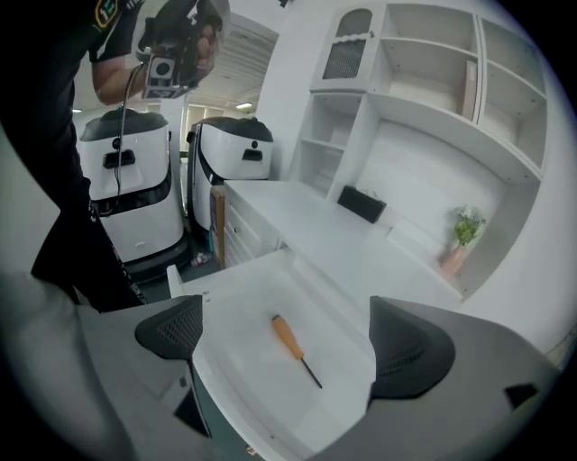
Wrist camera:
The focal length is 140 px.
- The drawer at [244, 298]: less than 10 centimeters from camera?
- no
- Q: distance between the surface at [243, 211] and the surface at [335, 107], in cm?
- I get 73.9 centimeters.
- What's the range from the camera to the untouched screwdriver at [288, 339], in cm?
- Somewhere near 22.6 centimeters.
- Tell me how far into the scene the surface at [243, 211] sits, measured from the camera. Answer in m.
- The camera is 0.454 meters from the surface at [243, 211].
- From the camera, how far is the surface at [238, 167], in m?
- It's roughly 0.833 meters from the lens.
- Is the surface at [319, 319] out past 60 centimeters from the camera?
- no
